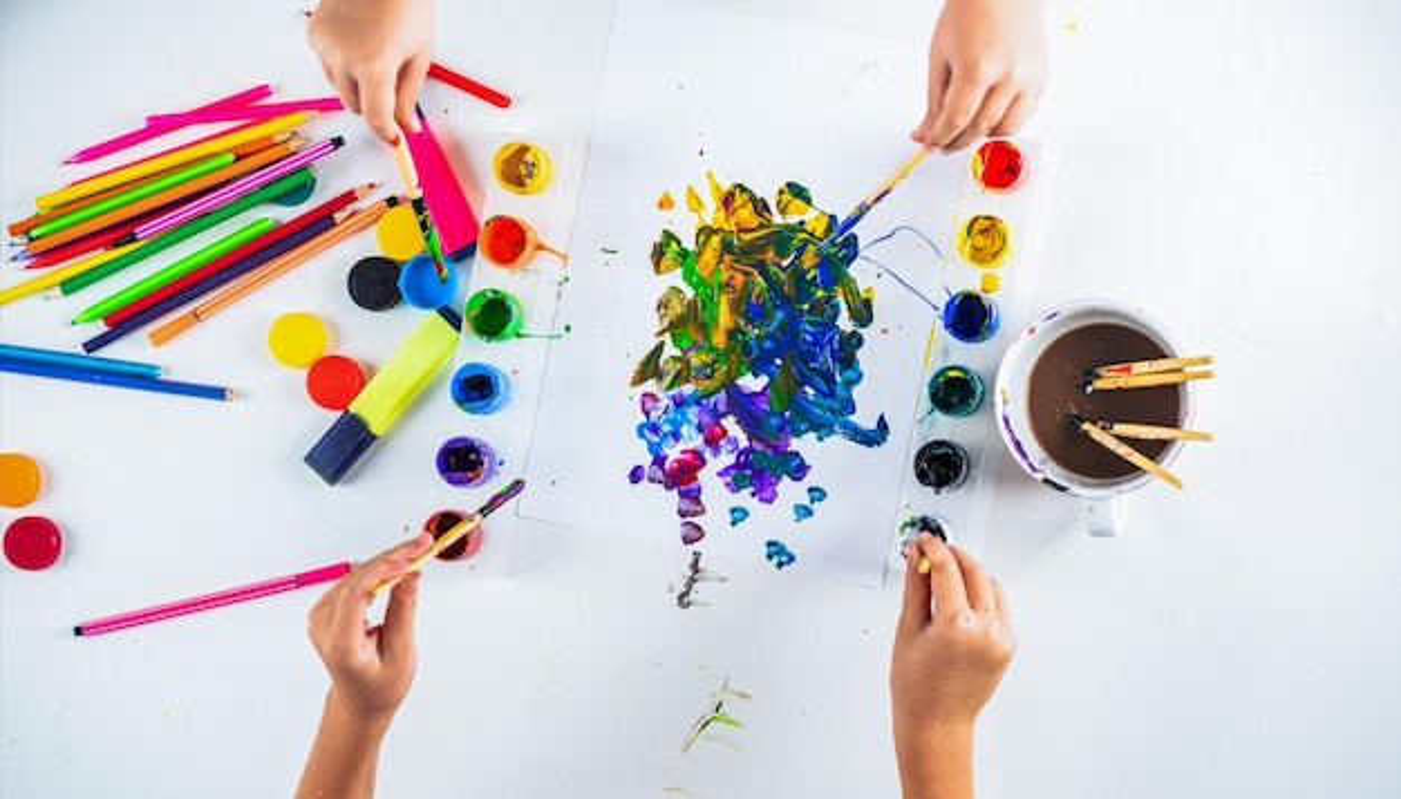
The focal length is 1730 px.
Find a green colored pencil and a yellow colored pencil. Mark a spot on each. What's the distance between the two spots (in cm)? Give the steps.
Green colored pencil: pixel (182, 233), depth ~ 97.7 cm
Yellow colored pencil: pixel (168, 160), depth ~ 97.8 cm
Difference in the image plane ~ 4.3 cm
Depth difference = 97.8 - 97.7 = 0.1 cm
Total distance = sqrt(difference in the image plane**2 + depth difference**2) = sqrt(4.3**2 + 0.1**2) = 4.3 cm
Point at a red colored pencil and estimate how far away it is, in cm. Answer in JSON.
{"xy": [238, 254], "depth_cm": 97.5}
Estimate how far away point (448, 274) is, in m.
0.955
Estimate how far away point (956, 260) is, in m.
0.929
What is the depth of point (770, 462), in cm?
94.0
